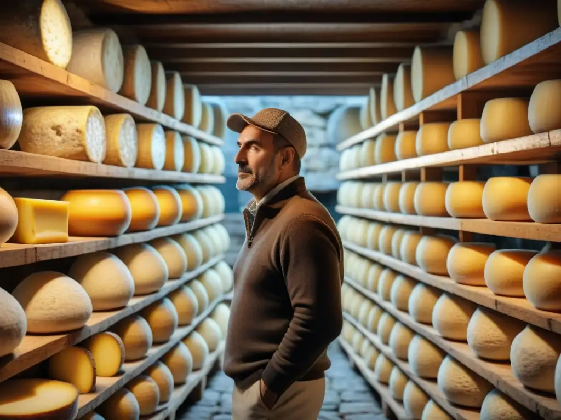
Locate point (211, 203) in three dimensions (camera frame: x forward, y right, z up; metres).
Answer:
(4.78, -0.58, 0.05)

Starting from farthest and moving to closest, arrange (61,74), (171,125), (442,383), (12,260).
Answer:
1. (171,125)
2. (442,383)
3. (61,74)
4. (12,260)

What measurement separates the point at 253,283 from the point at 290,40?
2.22 meters

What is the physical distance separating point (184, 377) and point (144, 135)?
5.19ft

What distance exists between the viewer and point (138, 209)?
119 inches

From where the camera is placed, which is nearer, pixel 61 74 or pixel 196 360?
pixel 61 74

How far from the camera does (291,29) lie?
352cm

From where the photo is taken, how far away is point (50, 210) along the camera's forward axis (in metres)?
2.16

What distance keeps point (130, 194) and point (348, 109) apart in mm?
3233

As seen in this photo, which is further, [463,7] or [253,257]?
[463,7]

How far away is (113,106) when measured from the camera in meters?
2.80

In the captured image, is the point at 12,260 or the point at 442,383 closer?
the point at 12,260

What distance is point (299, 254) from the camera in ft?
6.16

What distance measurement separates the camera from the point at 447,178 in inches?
194

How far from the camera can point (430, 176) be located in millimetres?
3396

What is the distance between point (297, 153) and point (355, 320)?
10.1 ft

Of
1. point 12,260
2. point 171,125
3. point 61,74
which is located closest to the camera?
point 12,260

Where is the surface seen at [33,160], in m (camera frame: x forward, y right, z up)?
(1.93, -0.84, 0.17)

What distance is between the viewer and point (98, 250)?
8.52ft

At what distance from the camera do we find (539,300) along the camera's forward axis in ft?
6.75

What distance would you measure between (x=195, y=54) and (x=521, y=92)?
2273 millimetres

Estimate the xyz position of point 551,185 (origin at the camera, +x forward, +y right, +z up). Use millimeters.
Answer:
(2029, 966, 89)

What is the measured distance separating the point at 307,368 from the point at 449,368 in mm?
1167
